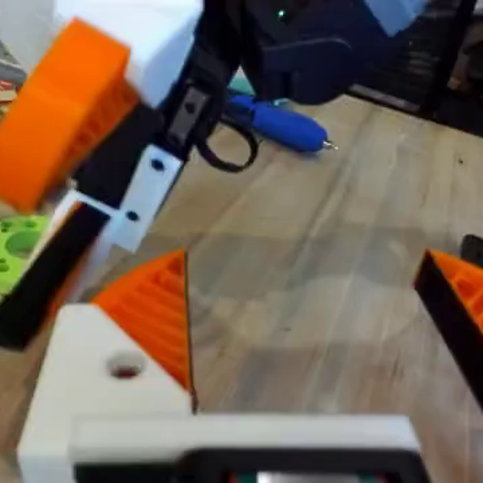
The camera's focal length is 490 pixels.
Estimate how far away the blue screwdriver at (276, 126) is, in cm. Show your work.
Actual size: about 4.7 cm
Edges: (271, 139), (284, 107)
Size in pixels = sqrt((284 - 271)^2 + (139 - 107)^2) = 35 px
Distance = focal length * actual size / size in pixels = 490 * 4.7 / 35 = 65.8 cm
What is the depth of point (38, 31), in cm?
25.8
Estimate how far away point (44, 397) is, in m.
0.134
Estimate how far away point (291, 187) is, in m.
0.596
